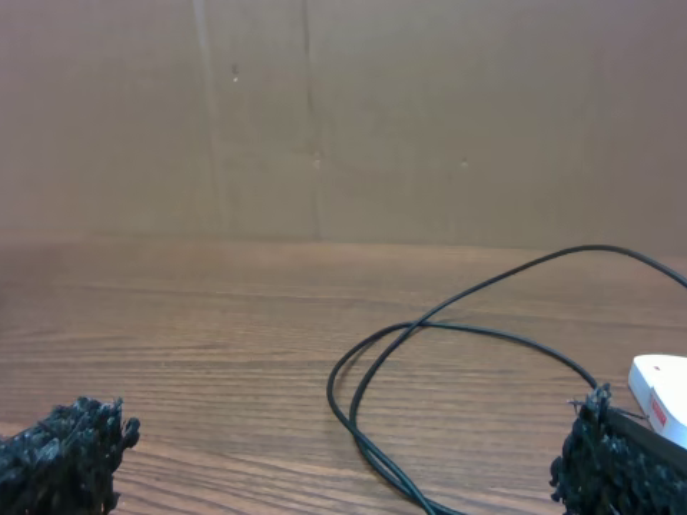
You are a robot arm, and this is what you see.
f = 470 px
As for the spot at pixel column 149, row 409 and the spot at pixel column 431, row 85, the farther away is the spot at pixel column 431, row 85.
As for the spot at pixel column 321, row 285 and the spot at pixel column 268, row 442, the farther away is the spot at pixel column 321, row 285.
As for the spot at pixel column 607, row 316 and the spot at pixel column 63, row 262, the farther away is the spot at pixel column 63, row 262.
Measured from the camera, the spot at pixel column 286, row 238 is 0.673 m away.
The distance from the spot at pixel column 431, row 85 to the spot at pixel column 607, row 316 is 0.323 m.
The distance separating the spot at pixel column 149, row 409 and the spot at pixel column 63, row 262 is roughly 0.374 m.
